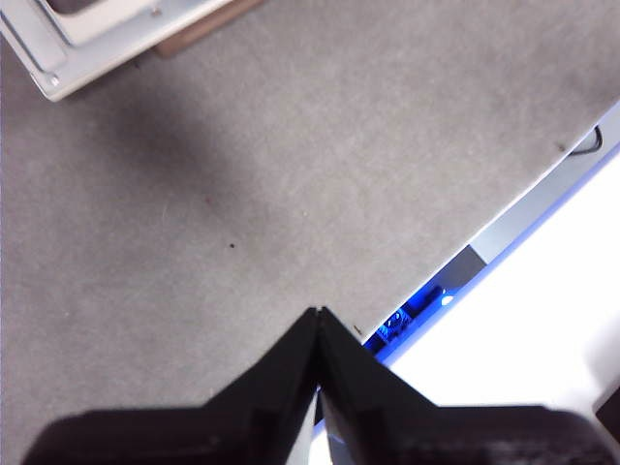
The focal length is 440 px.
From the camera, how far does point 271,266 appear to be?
31.4 cm

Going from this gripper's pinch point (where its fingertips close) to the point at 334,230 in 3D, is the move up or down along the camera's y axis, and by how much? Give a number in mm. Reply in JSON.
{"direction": "up", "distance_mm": 32}

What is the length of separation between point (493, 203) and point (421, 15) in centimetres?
16.1

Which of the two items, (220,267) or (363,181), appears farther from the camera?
(363,181)

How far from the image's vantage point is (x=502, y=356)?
0.32m

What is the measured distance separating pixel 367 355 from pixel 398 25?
323 millimetres

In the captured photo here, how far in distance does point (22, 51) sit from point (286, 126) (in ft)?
0.56

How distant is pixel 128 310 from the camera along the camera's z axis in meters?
0.30

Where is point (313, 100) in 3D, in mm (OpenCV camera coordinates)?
(-3, -101, 335)

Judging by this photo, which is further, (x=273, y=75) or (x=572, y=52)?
(x=572, y=52)

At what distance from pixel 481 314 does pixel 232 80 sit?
0.25m

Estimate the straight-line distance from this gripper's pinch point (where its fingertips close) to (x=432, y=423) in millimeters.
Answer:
70

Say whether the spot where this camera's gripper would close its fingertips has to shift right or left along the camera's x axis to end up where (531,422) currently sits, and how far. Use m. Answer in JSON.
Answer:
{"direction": "right", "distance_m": 0.025}

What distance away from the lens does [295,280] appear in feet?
1.03

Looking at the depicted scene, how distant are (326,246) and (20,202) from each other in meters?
0.21

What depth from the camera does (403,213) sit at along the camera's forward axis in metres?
0.33

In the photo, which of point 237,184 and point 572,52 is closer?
point 237,184

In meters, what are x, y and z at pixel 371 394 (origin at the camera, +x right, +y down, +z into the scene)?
(0.010, 0.030, 0.082)

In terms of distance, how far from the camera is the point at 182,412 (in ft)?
0.19

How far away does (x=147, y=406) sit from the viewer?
291 mm

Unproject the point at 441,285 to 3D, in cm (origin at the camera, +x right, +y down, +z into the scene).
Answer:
(9.2, 3.9, 32.7)

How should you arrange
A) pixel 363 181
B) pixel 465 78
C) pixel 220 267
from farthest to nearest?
pixel 465 78
pixel 363 181
pixel 220 267

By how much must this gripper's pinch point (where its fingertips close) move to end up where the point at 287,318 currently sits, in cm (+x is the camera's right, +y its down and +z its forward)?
(-2.2, 3.0, 18.7)

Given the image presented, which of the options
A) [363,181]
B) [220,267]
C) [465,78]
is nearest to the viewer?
[220,267]

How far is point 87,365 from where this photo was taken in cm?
29.0

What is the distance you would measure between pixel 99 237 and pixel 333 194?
167 mm

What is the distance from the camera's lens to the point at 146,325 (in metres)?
0.30
